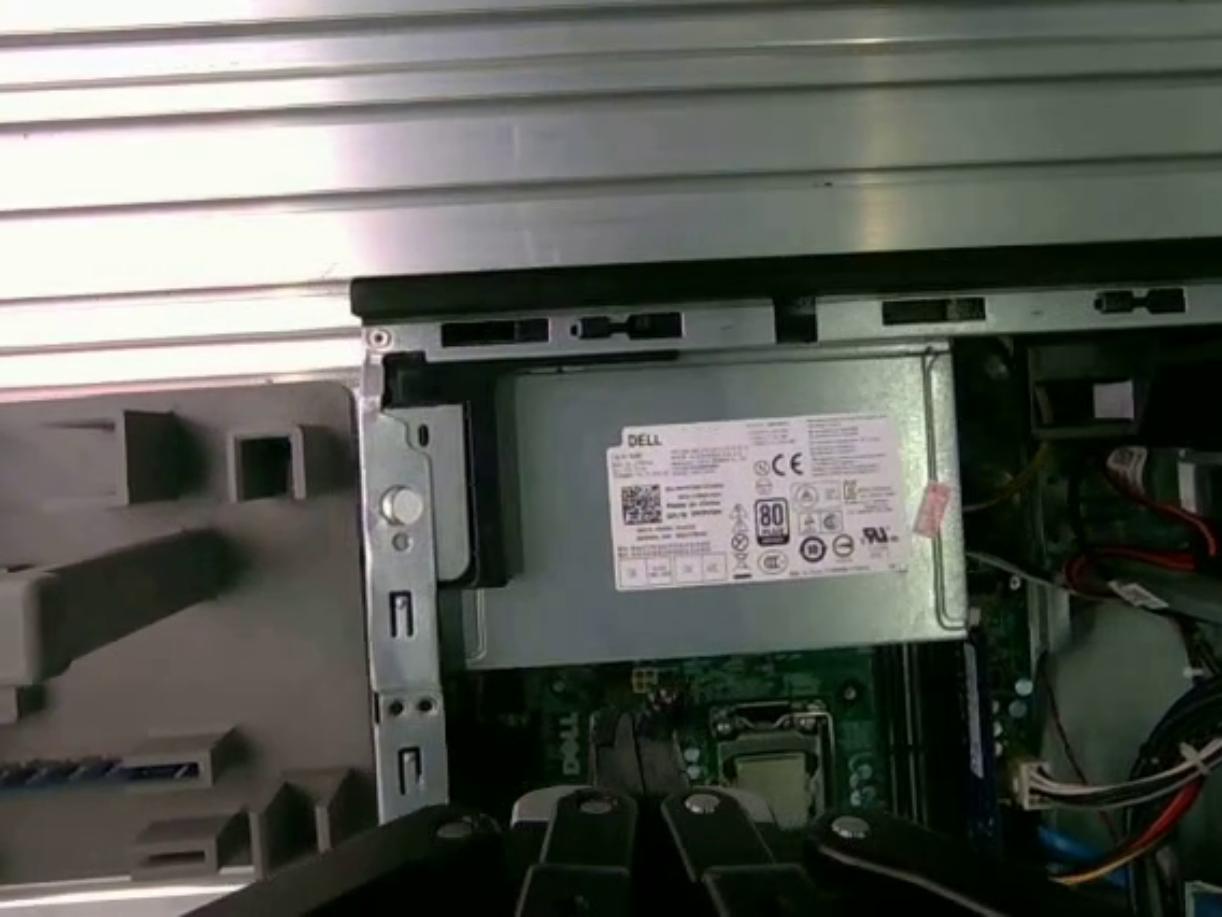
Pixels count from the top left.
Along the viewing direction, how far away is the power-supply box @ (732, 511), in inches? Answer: 8.8 inches
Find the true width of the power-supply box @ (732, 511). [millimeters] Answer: 78 millimeters
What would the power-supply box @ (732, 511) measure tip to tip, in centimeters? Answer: 11.6 centimeters
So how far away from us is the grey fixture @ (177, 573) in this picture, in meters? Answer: 0.334 meters
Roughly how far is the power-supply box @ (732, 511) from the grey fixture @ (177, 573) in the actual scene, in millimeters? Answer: 231 millimeters
